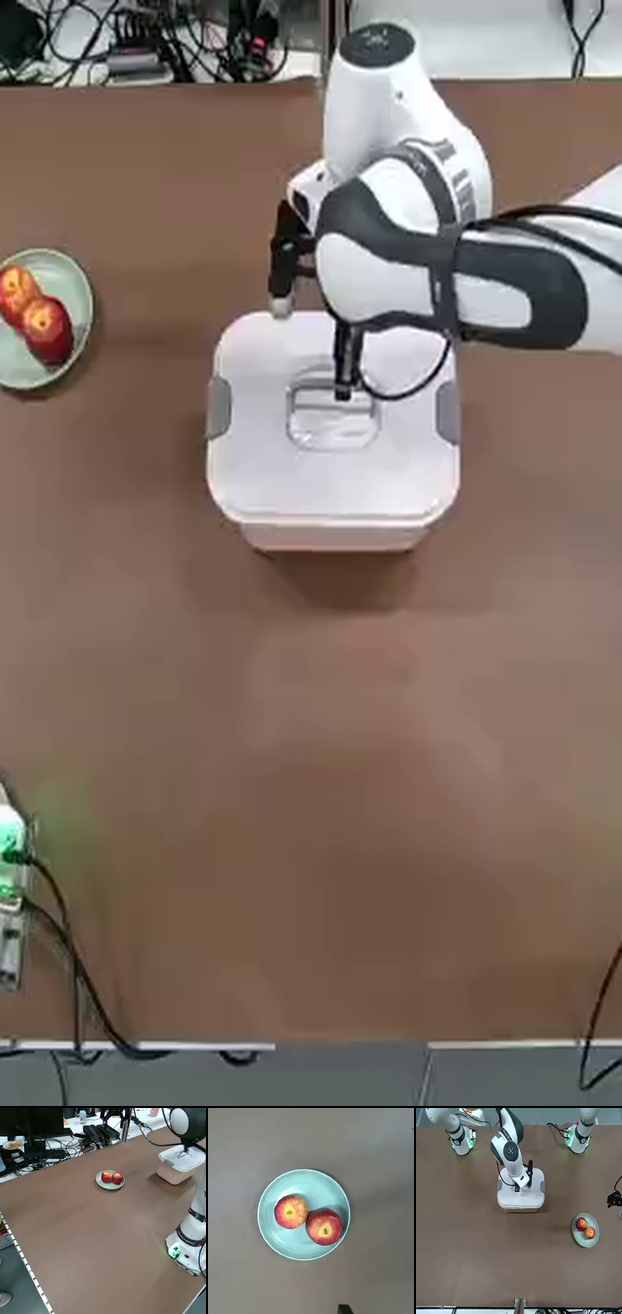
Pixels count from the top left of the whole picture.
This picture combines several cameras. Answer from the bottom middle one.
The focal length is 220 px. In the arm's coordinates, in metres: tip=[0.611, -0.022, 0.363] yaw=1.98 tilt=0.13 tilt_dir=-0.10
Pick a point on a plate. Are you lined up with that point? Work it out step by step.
Plate: at (276, 1242)
Where the gripper would land: (293, 1225)
Gap right in the image: about -0.041 m
Gap up in the image: about -0.050 m
Image right, in the arm's axes = (cos(yaw), sin(yaw)) = (cos(1.98), sin(1.98)) = (-0.398, 0.917)
Image up, in the arm's axes = (-sin(yaw), cos(yaw)) = (-0.917, -0.398)
Move = gap right * image right + gap up * image up = -0.041 * (-0.398, 0.917) + (-0.050) * (-0.917, -0.398) = (0.062, -0.018) m
Target = tip + move = (0.611, -0.022) + (0.062, -0.018) = (0.673, -0.040) m
Distance to move = sqrt(0.062^2 + (-0.018)^2) = 0.065 m
Lined up (within 0.02 m)? 0.065 >= 0.02, so no
